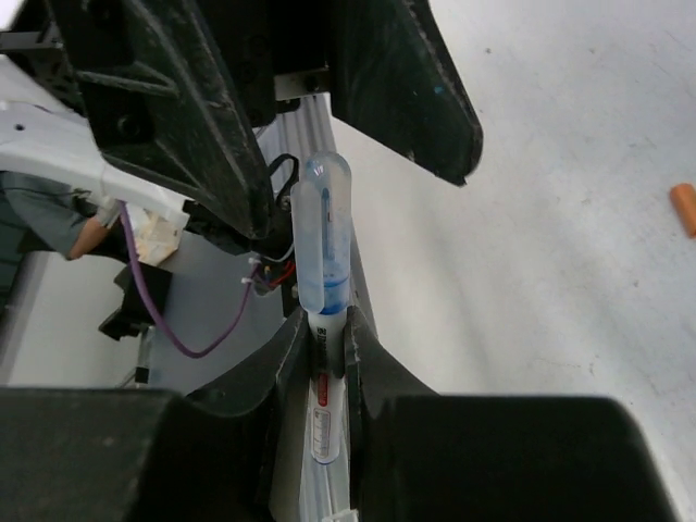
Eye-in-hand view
Given the point at (214, 165) and the point at (136, 120), return the one closer to the camera. Use a full sentence. Answer: Checking the point at (214, 165) against the point at (136, 120), the one with less depth is the point at (214, 165).
Please tell me the depth of the point at (550, 189) as seen from the camera. Give it in inches. A rough figure will do. Use a full sentence. Answer: Relative to the camera, the point at (550, 189) sits at a depth of 12 inches.
I'd like the distance from the camera to the point at (334, 114). Give it in inches. A rough figure will do. Use a full sentence. Answer: Looking through the camera, the point at (334, 114) is about 6 inches away.
From where this photo was taken, how far away is the point at (309, 390)? Give it in inches. A rough figure will do. Use a full sentence. Answer: The depth of the point at (309, 390) is 5 inches.
What depth does the camera see the point at (146, 371) at? Give it in inches. A rough figure will do. Use a full sentence. Answer: The distance from the camera to the point at (146, 371) is 32 inches.
From this vantage point, how far off is the point at (369, 147)? Give it in inches. A rough figure will do. Use a full sentence. Answer: The depth of the point at (369, 147) is 20 inches.
need distance the point at (136, 120) to the point at (369, 147)
Give it in inches. A rough figure will do. Use a full sentence. Answer: The actual distance between the point at (136, 120) and the point at (369, 147) is close to 16 inches.
Can you measure the point at (146, 371) to the point at (309, 390)? Give it in inches. A rough figure will do. Use a full sentence. Answer: From the point at (146, 371) to the point at (309, 390) it is 31 inches.
